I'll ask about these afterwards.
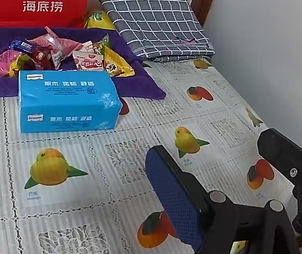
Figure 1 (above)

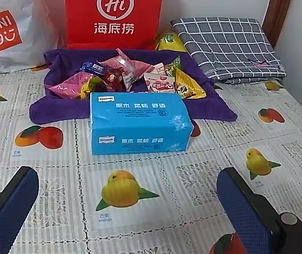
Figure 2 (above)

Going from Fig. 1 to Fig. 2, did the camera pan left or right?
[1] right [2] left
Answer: [2]
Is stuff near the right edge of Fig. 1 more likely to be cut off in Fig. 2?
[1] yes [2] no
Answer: [1]
